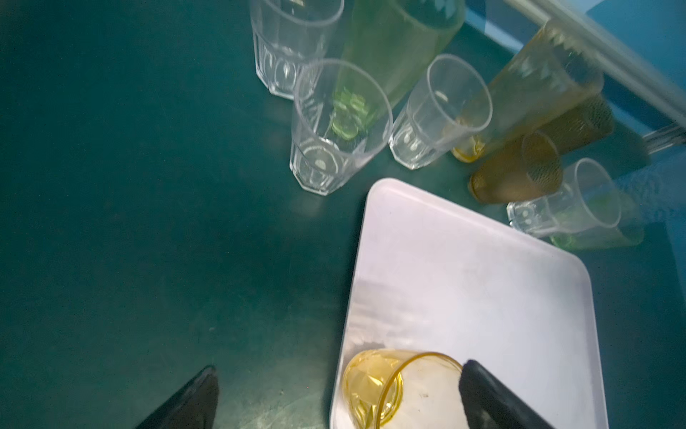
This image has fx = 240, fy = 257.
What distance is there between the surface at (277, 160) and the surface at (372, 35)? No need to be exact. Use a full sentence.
The distance separating the surface at (277, 160) and the surface at (372, 35) is roughly 13 centimetres.
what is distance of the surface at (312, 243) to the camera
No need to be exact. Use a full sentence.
In camera coordinates, the surface at (312, 243) has a depth of 24 centimetres.
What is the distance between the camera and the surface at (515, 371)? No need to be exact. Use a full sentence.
The range from the camera to the surface at (515, 371) is 29 centimetres.
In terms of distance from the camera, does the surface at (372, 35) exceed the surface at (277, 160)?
No
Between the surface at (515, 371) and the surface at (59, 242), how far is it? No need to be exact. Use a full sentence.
The actual distance between the surface at (59, 242) and the surface at (515, 371) is close to 47 centimetres.
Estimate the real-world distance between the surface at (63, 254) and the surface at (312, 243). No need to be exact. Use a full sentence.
The distance of the surface at (63, 254) from the surface at (312, 243) is about 19 centimetres.
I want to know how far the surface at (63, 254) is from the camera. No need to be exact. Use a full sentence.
The range from the camera to the surface at (63, 254) is 18 centimetres.
